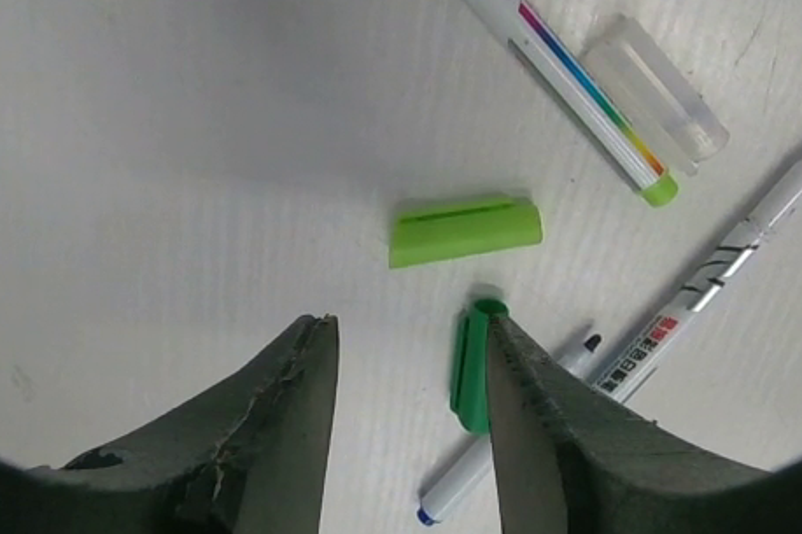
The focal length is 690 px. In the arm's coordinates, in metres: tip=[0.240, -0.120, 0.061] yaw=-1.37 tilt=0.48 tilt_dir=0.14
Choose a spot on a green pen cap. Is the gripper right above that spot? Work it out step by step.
Green pen cap: pixel (468, 379)
Going straight down, the gripper lands at: (406, 259)
Gap right in the image ≈ 0.018 m
Gap up in the image ≈ -0.039 m
Image right, in the arm's axes = (cos(yaw), sin(yaw)) = (cos(-1.37), sin(-1.37)) = (0.199, -0.980)
Image up, in the arm's axes = (-sin(yaw), cos(yaw)) = (0.980, 0.199)
Move = gap right · image right + gap up · image up = 0.018 · (0.199, -0.980) + (-0.039) · (0.980, 0.199) = (-0.035, -0.025) m
New position = tip + move = (0.240, -0.120) + (-0.035, -0.025) = (0.205, -0.145) m
Distance to move = √((-0.035)² + (-0.025)²) = 0.043 m
Lined up (within 0.02 m)? 0.043 ≥ 0.02, so no
